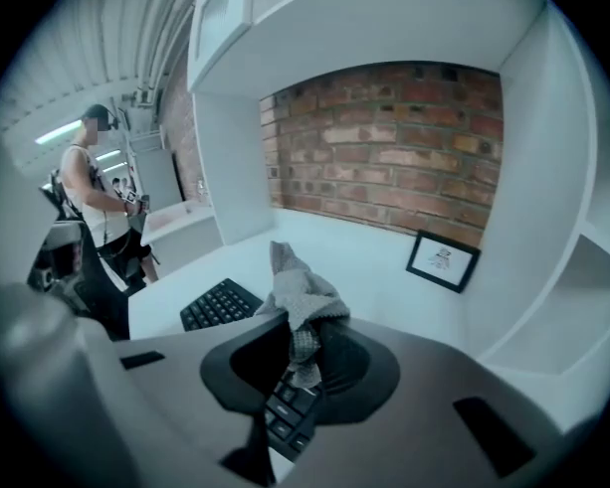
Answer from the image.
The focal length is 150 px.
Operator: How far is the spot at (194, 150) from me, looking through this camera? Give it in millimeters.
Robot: 1080 mm
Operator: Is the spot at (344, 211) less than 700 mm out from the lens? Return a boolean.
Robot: true
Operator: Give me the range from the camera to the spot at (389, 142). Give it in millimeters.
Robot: 326 mm
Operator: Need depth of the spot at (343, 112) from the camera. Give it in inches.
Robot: 13.9 in
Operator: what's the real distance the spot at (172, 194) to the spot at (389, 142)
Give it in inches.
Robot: 102.7 in
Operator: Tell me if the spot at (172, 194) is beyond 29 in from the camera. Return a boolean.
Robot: true
